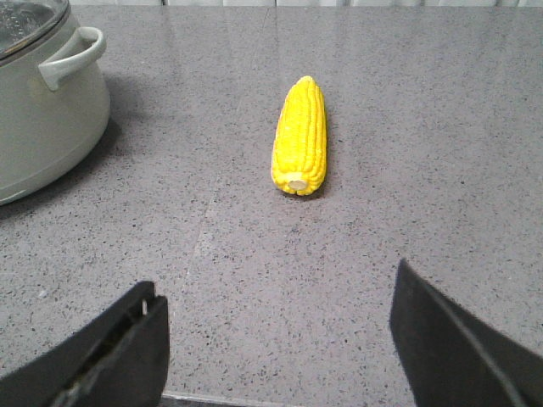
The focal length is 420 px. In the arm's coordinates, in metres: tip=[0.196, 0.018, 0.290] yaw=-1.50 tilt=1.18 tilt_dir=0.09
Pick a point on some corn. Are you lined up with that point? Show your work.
Corn: at (299, 157)
Going straight down, the gripper lands: below the picture
Offset right in the picture: about 0.015 m
Offset up in the picture: about 0.232 m
Picture right, in the arm's axes = (cos(yaw), sin(yaw)) = (cos(-1.50), sin(-1.50)) = (0.071, -0.997)
Picture up, in the arm's axes = (-sin(yaw), cos(yaw)) = (0.997, 0.071)
Move = offset right * picture right + offset up * picture up = 0.015 * (0.071, -0.997) + 0.232 * (0.997, 0.071) = (0.232, 0.002) m
Target = tip + move = (0.196, 0.018) + (0.232, 0.002) = (0.428, 0.020) m
Distance to move = sqrt(0.232^2 + 0.002^2) = 0.232 m
Lined up (within 0.02 m)? 0.232 >= 0.02, so no
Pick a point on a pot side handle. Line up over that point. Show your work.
Pot side handle: at (69, 59)
Going straight down, the gripper lands: below the picture
Offset right in the picture: about -0.170 m
Offset up in the picture: about 0.268 m
Picture right, in the arm's axes = (cos(yaw), sin(yaw)) = (cos(-1.50), sin(-1.50)) = (0.071, -0.997)
Picture up, in the arm's axes = (-sin(yaw), cos(yaw)) = (0.997, 0.071)
Move = offset right * picture right + offset up * picture up = -0.170 * (0.071, -0.997) + 0.268 * (0.997, 0.071) = (0.255, 0.189) m
Target = tip + move = (0.196, 0.018) + (0.255, 0.189) = (0.451, 0.207) m
Distance to move = sqrt(0.255^2 + 0.189^2) = 0.317 m
Lined up before moving (within 0.02 m)? 0.317 >= 0.02, so no
